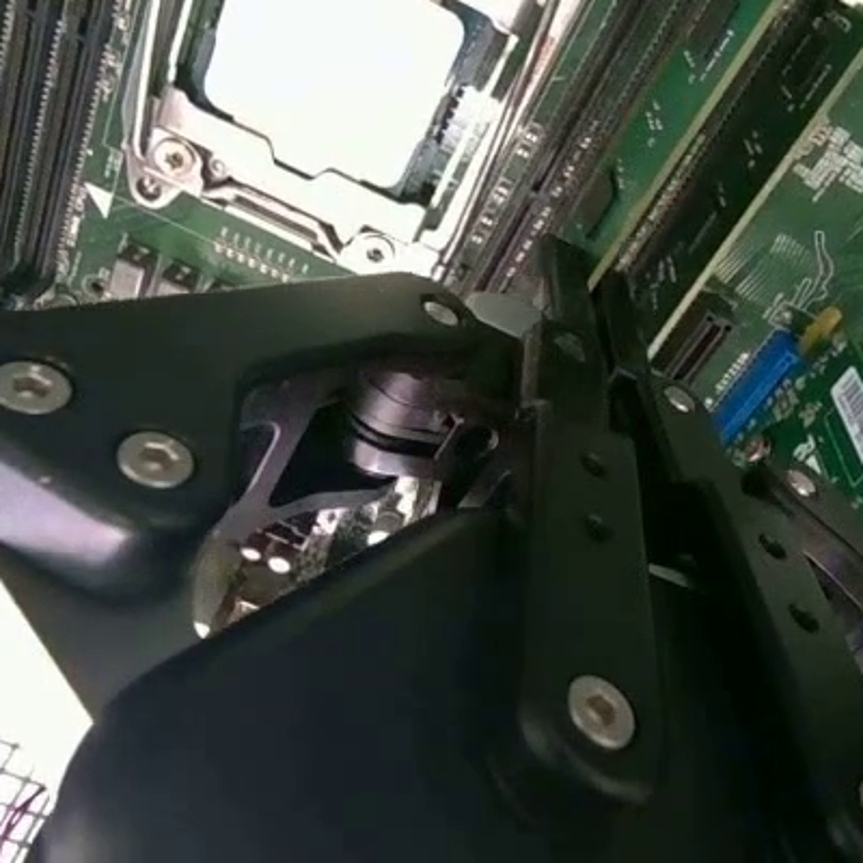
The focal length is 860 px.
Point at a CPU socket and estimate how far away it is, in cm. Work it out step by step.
Position in the image: (359, 31)
Opposite edges: (150, 16), (545, 77)
Apparent size = √((545 - 150)² + (77 - 16)²) = 400 px
Real size ≈ 7.8 cm
Depth = focal length · real size / apparent size = 860 · 7.8 / 400 = 16.8 cm
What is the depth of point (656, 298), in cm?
17.2
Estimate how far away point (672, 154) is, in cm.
15.2
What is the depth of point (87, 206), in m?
0.192
